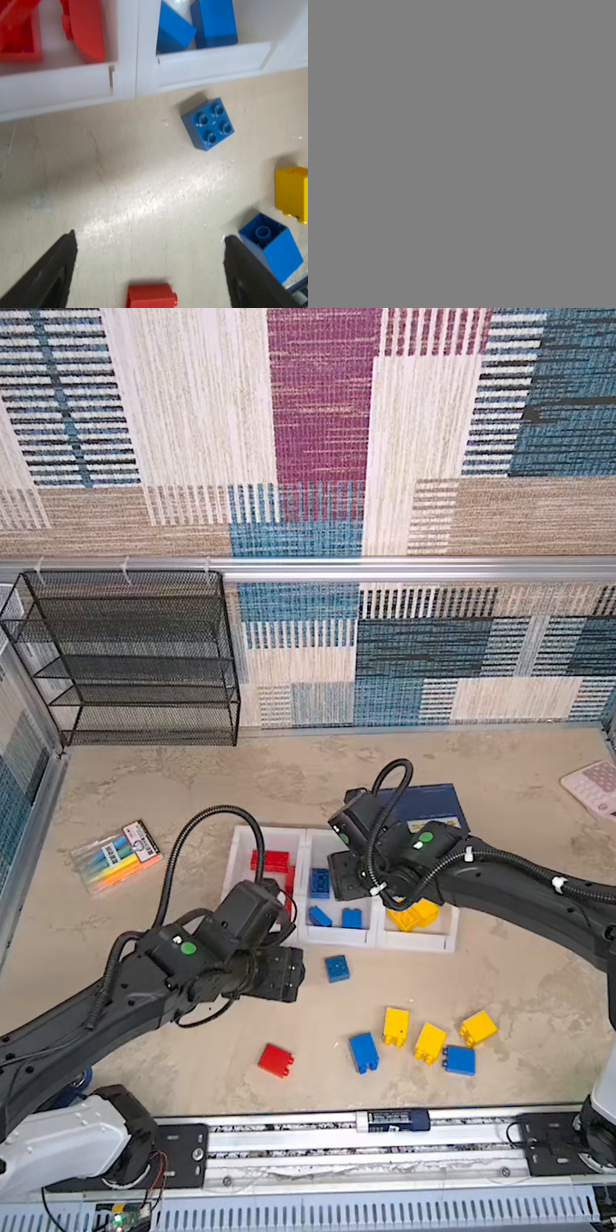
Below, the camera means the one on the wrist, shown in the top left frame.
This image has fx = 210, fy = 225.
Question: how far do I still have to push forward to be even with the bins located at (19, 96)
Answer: 51 mm.

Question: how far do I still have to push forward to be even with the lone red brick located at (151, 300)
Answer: 31 mm.

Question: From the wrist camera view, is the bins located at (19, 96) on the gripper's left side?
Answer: Yes.

